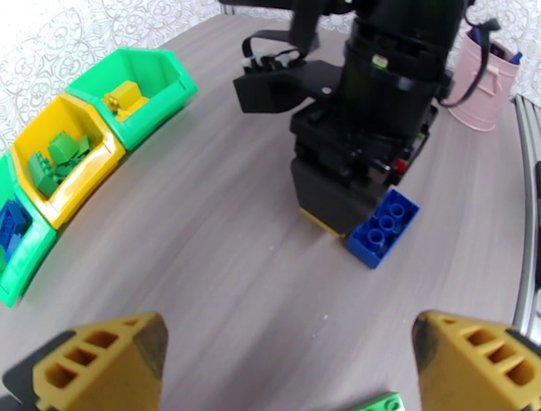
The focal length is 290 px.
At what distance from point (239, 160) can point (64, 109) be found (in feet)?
0.953

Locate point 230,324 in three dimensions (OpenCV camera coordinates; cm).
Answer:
(-4.0, 9.7, 19.5)

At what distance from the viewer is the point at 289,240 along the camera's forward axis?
235 millimetres

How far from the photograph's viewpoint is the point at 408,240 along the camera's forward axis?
0.228 meters

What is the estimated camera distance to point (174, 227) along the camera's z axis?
247 millimetres

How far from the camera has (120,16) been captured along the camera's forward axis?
40.1cm

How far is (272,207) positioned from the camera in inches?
10.01

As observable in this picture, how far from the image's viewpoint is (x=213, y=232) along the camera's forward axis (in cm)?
24.3

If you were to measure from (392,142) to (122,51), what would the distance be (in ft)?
1.351

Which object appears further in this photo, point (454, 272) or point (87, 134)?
point (87, 134)

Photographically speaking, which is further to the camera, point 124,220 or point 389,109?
point 124,220

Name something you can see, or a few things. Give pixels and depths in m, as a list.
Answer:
- pink cup (482, 107): 0.280 m

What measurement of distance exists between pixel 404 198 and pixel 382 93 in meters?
0.127

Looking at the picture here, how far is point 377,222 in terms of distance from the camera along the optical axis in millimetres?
218

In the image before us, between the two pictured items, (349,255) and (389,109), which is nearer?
(389,109)

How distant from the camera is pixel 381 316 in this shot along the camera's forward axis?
19.3cm

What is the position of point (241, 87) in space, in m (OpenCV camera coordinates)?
(-0.031, -0.080, 0.196)

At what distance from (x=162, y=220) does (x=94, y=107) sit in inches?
6.00
